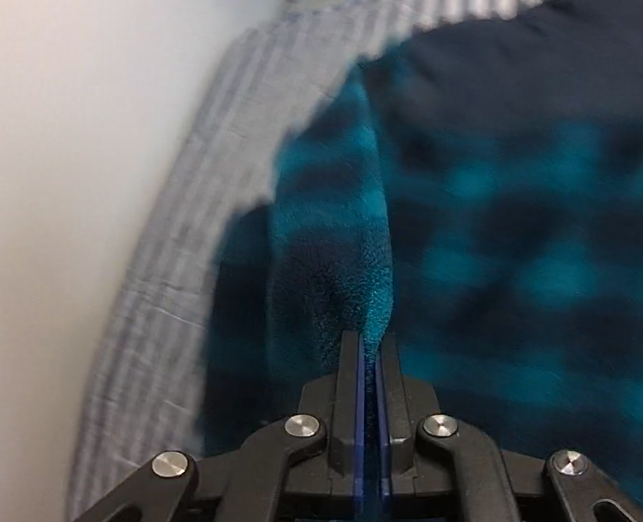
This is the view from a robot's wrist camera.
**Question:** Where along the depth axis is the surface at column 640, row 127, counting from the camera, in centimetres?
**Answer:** Around 16.1 cm.

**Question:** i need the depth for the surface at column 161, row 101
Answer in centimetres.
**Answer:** Around 35.6 cm.

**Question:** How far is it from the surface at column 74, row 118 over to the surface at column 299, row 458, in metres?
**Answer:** Around 0.336 m.

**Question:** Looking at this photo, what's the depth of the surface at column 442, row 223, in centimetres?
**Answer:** Around 20.2 cm.

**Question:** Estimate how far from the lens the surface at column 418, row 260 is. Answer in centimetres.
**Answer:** Around 20.2 cm.

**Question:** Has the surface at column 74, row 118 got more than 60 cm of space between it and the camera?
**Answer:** No.

